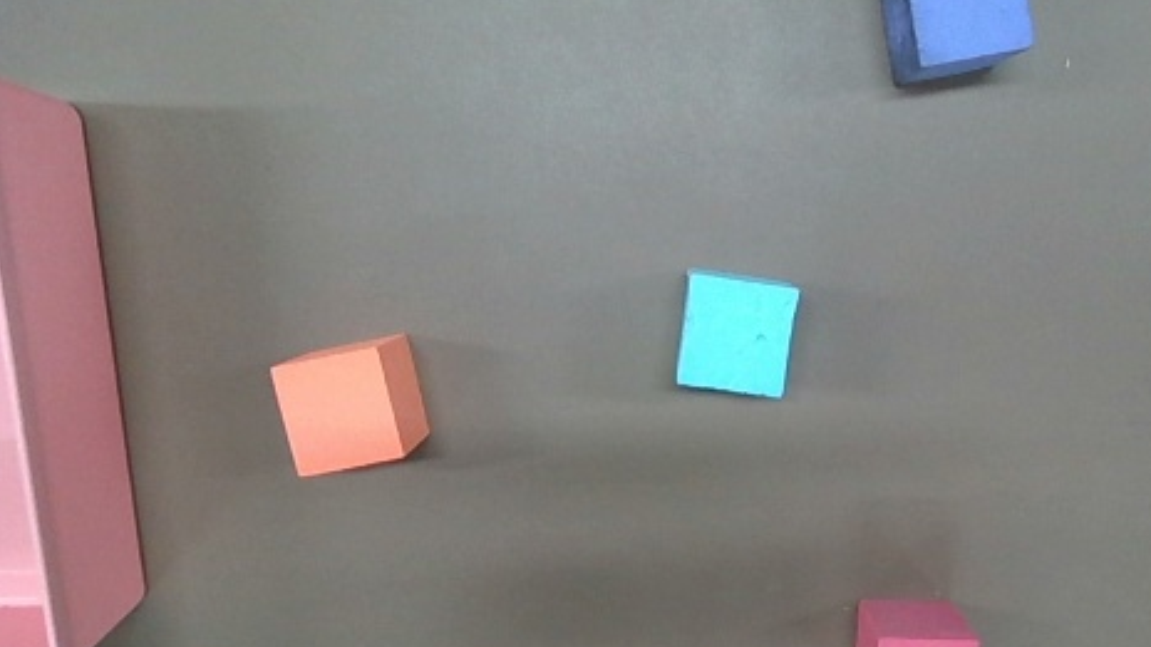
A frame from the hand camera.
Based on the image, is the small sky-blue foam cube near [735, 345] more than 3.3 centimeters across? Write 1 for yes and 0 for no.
1
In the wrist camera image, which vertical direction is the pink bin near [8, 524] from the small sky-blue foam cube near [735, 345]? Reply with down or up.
Down.
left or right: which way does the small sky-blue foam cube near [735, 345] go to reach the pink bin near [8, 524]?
Left.
